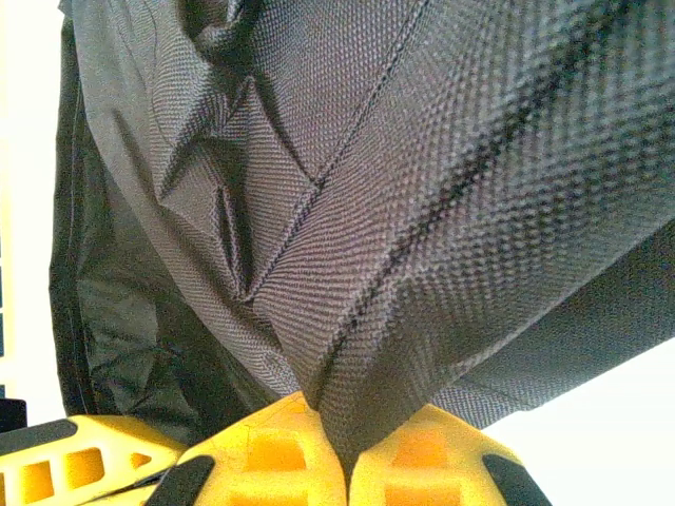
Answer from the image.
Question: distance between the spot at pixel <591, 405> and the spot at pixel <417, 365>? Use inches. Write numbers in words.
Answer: Five inches.

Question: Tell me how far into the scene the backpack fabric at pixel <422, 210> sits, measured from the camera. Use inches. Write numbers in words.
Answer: Two inches.

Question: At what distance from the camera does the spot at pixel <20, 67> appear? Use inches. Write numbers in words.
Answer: Twenty-two inches.

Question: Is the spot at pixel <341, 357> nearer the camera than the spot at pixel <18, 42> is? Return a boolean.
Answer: True

